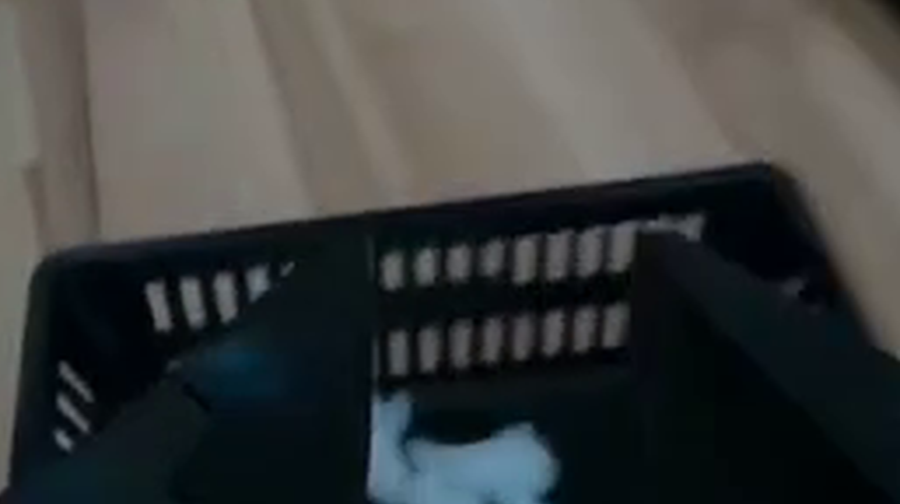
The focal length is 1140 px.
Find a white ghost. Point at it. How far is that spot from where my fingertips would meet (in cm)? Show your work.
Where the fingertips would meet: at (494, 278), depth: about 10.9 cm
White ghost: at (499, 467), depth: about 23.8 cm
Forward = object depth - fingertip depth = 23.8 - 10.9 = 12.9 cm
Right of the fingertips: about 1.3 cm
Down from the fingertips: about 6.2 cm
Total distance = sqrt(forward^2 + right^2 + down^2) = sqrt(12.9^2 + 1.3^2 + 6.2^2) = 14.4 cm
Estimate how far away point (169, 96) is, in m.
0.326
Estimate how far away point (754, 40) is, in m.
0.334
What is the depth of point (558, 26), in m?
0.340
